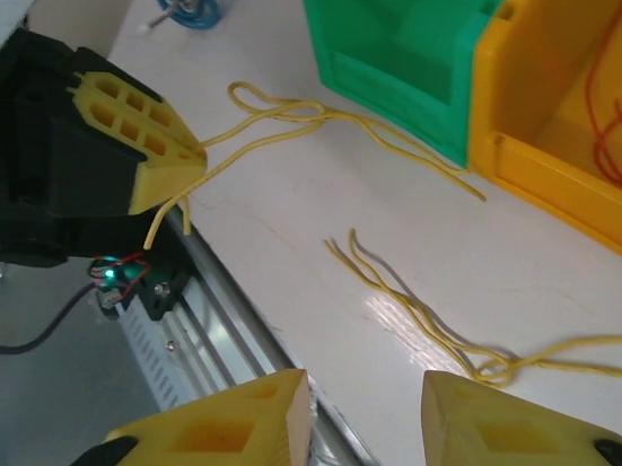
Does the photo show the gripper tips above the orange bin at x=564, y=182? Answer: No.
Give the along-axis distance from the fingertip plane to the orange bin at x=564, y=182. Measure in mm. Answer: Around 101 millimetres forward.
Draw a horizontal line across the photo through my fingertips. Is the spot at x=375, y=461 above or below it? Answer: In the photo, the spot at x=375, y=461 is below the fingertips.
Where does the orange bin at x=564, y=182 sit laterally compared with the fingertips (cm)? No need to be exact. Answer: Close to 8 centimetres to the right.
